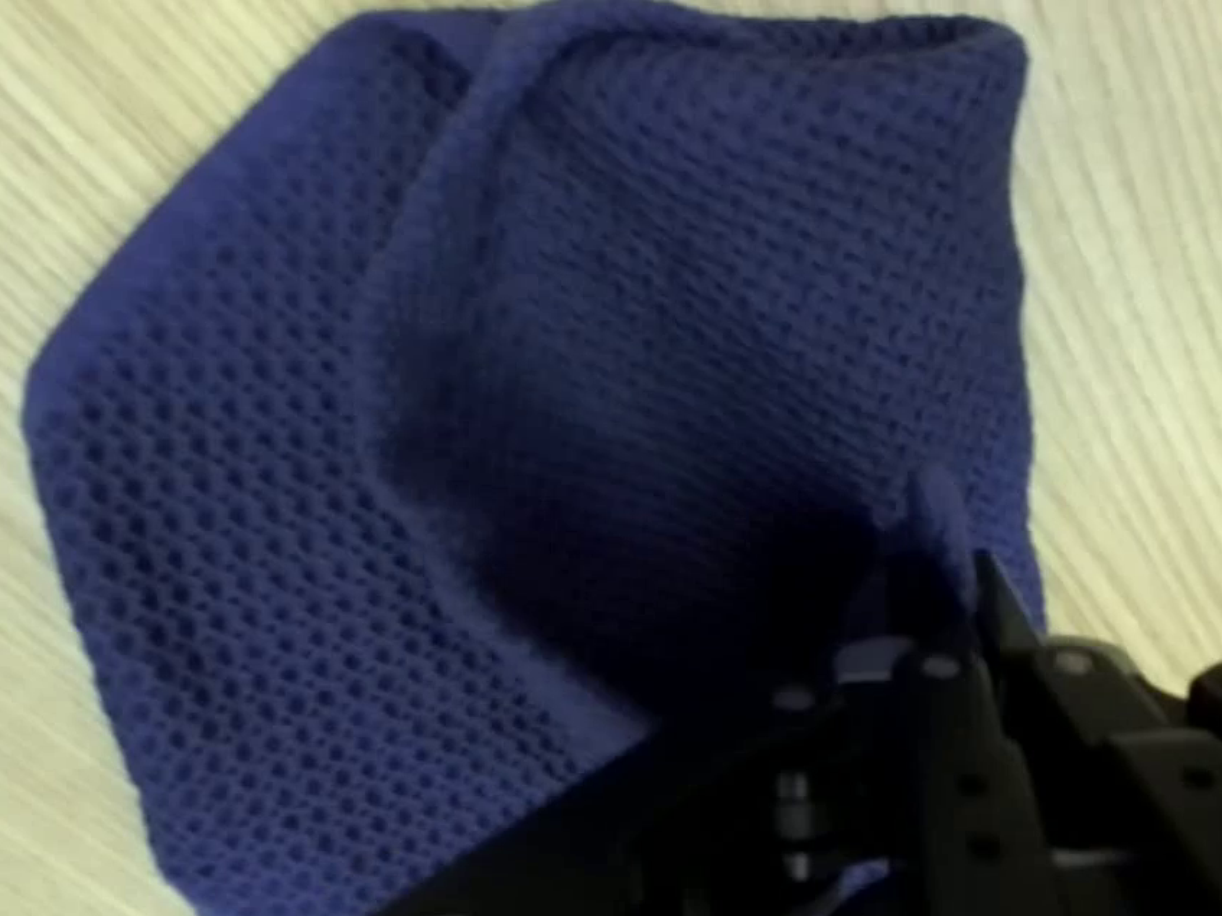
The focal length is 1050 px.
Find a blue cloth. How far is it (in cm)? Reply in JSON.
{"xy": [511, 372], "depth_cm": 18.3}
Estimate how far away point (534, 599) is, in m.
0.196
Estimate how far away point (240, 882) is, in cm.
20.0
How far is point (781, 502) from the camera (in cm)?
19.1
